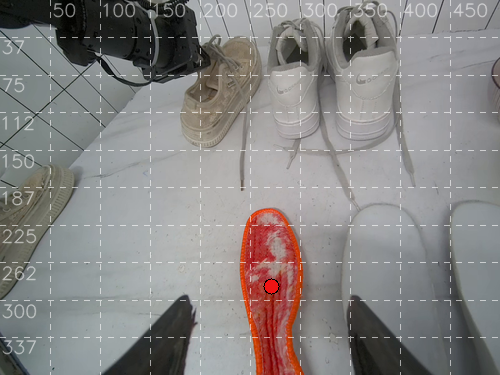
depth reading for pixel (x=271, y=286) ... 9.2 inches
